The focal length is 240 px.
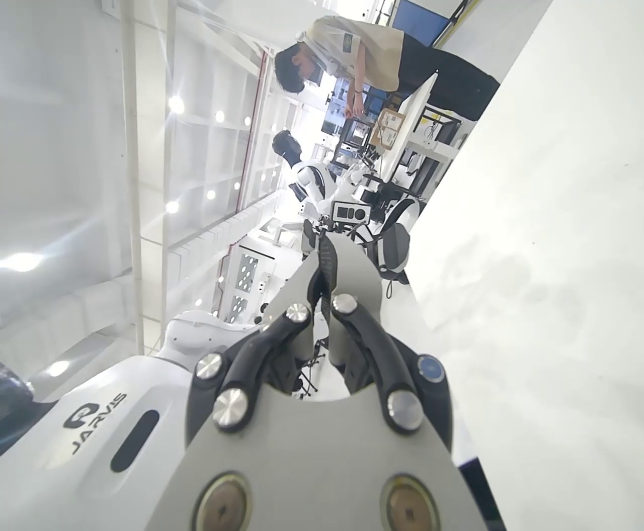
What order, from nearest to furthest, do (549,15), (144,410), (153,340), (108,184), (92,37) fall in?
(144,410) < (549,15) < (92,37) < (108,184) < (153,340)

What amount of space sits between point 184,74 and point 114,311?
370.2 cm

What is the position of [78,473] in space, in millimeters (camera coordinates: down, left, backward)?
(243, 279, -244)

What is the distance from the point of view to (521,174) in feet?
1.031

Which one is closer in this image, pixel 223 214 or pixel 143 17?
pixel 143 17

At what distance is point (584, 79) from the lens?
26.9 cm

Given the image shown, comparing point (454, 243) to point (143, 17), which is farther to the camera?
point (143, 17)

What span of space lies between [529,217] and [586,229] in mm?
69

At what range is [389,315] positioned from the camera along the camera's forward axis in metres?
2.360

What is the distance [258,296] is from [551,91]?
594.1cm

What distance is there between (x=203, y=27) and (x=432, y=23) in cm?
323.5

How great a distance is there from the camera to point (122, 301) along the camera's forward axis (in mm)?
3540

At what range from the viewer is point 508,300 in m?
0.264

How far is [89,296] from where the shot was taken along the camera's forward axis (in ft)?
9.938

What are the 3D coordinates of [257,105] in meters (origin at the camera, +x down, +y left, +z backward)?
(-3.189, 1.452, -4.757)

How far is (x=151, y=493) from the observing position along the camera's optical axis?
268mm

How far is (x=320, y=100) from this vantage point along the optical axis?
16.101ft

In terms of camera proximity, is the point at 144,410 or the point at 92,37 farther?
the point at 92,37

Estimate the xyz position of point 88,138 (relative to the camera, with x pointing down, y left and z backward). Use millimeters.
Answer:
(-1348, 2743, -2541)

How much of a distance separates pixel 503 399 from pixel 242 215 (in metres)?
5.822

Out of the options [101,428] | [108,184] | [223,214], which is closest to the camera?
[101,428]

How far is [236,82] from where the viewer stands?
4216mm

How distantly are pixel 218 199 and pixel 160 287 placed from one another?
2.163 metres
